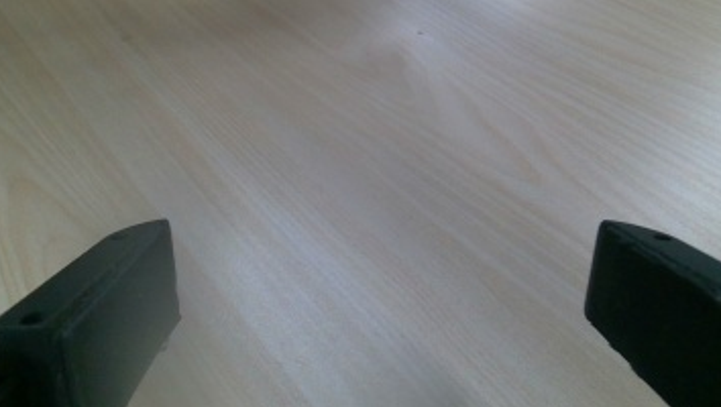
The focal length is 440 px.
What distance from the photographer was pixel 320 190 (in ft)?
0.60

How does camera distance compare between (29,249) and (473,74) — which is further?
(473,74)

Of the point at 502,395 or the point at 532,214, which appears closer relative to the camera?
the point at 502,395

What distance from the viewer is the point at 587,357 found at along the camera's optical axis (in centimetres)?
15.3

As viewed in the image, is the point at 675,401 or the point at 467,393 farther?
the point at 467,393

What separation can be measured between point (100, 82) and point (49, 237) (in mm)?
89

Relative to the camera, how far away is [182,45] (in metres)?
0.23

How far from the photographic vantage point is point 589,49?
0.25m

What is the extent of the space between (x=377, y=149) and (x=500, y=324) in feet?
0.29

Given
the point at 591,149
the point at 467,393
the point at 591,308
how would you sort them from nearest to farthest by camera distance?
the point at 591,308, the point at 467,393, the point at 591,149

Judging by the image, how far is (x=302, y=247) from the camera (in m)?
0.17

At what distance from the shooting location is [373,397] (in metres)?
0.14

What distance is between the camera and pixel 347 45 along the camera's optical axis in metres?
0.24

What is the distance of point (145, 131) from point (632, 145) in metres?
0.23

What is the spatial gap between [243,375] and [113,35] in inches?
7.81

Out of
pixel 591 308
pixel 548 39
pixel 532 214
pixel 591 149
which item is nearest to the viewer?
pixel 591 308

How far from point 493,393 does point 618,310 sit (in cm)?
6.8

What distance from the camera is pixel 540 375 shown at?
148 mm

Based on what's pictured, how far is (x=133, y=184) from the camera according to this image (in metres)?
0.18

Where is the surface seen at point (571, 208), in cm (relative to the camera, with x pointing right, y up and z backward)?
(8.8, -0.2, -18.9)

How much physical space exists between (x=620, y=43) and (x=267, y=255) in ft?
0.76

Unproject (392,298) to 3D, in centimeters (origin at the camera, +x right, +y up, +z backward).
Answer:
(1.1, -3.4, -16.0)

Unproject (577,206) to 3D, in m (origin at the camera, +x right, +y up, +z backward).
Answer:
(0.091, -0.001, -0.190)
